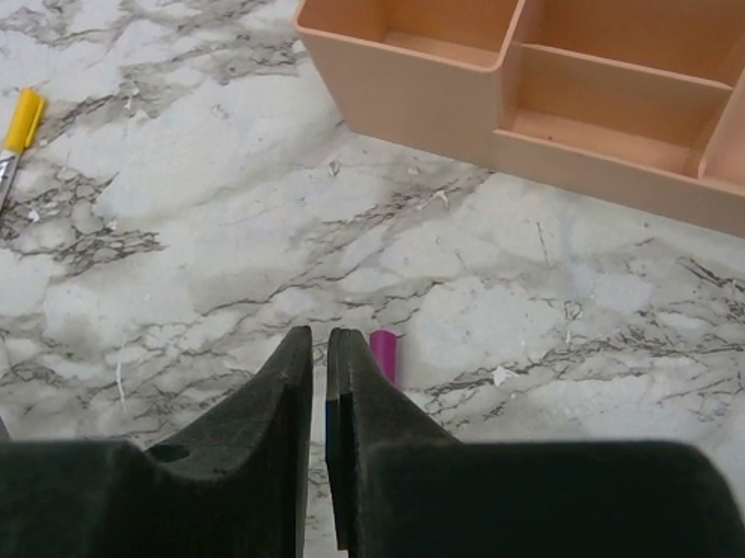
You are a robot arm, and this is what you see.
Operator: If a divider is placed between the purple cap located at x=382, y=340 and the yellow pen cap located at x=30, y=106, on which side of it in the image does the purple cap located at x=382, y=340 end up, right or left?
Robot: Right
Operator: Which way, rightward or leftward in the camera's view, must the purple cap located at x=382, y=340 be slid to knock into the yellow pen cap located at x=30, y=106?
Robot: Leftward
